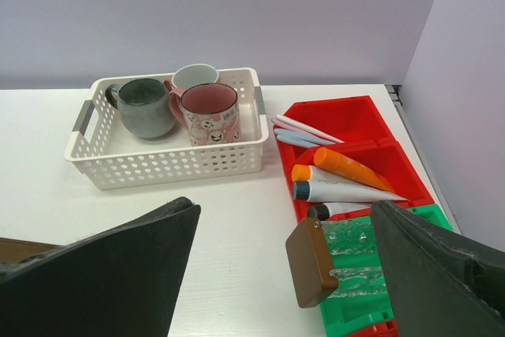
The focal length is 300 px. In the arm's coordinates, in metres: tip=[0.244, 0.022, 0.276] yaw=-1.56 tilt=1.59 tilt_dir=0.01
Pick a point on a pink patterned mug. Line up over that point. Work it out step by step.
Pink patterned mug: pixel (203, 105)
Spot straight below the gripper: (279, 335)
Gap right in the picture: about -0.122 m
Gap up in the picture: about 0.283 m
Picture right, in the arm's axes = (cos(yaw), sin(yaw)) = (cos(-1.56), sin(-1.56)) = (0.011, -1.000)
Picture up, in the arm's axes = (-sin(yaw), cos(yaw)) = (1.000, 0.011)
Move = gap right * picture right + gap up * picture up = -0.122 * (0.011, -1.000) + 0.283 * (1.000, 0.011) = (0.282, 0.125) m
Target = tip + move = (0.244, 0.022) + (0.282, 0.125) = (0.526, 0.147) m
Distance to move = sqrt(0.282^2 + 0.125^2) = 0.308 m
Already lined up (within 0.02 m)? 0.308 >= 0.02, so no
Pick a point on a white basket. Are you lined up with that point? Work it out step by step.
White basket: pixel (123, 161)
Spot straight below the gripper: (279, 335)
Gap right in the picture: about -0.234 m
Gap up in the picture: about 0.210 m
Picture right, in the arm's axes = (cos(yaw), sin(yaw)) = (cos(-1.56), sin(-1.56)) = (0.011, -1.000)
Picture up, in the arm's axes = (-sin(yaw), cos(yaw)) = (1.000, 0.011)
Move = gap right * picture right + gap up * picture up = -0.234 * (0.011, -1.000) + 0.210 * (1.000, 0.011) = (0.207, 0.236) m
Target = tip + move = (0.244, 0.022) + (0.207, 0.236) = (0.451, 0.258) m
Distance to move = sqrt(0.207^2 + 0.236^2) = 0.314 m
Lined up (within 0.02 m)? 0.314 >= 0.02, so no
